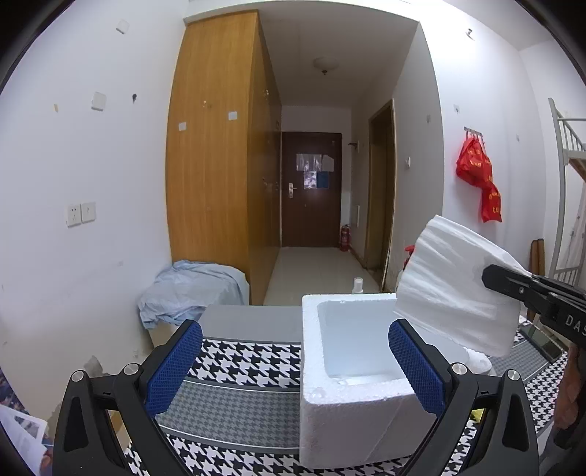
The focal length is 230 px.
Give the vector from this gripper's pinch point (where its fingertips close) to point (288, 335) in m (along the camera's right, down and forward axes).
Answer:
(-0.014, 0.137, 0.331)

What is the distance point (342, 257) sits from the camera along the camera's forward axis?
3431 mm

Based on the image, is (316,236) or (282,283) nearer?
(282,283)

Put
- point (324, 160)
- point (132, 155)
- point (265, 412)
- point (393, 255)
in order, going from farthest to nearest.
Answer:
1. point (324, 160)
2. point (393, 255)
3. point (132, 155)
4. point (265, 412)

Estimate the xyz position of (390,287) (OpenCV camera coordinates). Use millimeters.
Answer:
(957, 324, 2099)

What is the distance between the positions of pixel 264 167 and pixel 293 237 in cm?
203.8

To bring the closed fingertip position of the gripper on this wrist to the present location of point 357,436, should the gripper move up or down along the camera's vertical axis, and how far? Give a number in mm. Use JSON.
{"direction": "down", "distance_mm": 123}

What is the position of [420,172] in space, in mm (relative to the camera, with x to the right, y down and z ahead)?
(974, -637, 1469)

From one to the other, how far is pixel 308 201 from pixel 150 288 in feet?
10.19

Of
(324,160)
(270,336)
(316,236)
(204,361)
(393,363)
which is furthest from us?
(316,236)

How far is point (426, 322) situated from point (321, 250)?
3625mm

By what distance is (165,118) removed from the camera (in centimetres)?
114.0

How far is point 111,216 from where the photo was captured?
818 millimetres

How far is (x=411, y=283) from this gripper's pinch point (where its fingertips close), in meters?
0.11

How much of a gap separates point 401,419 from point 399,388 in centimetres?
4.2

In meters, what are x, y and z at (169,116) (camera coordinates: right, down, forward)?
(-0.866, -0.958, 1.163)

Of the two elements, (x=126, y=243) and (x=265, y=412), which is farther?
(x=126, y=243)

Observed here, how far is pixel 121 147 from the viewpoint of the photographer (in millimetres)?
806

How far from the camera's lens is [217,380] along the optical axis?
32.3 centimetres

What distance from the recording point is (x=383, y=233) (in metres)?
2.75

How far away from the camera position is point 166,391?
0.07 m

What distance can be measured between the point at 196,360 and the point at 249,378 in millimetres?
115

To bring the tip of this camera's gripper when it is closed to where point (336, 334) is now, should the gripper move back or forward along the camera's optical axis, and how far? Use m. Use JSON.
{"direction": "forward", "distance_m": 0.162}

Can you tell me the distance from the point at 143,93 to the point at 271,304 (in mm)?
1980

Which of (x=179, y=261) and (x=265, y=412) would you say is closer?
(x=265, y=412)

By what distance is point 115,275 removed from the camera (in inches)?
33.90

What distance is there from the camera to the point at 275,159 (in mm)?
2876
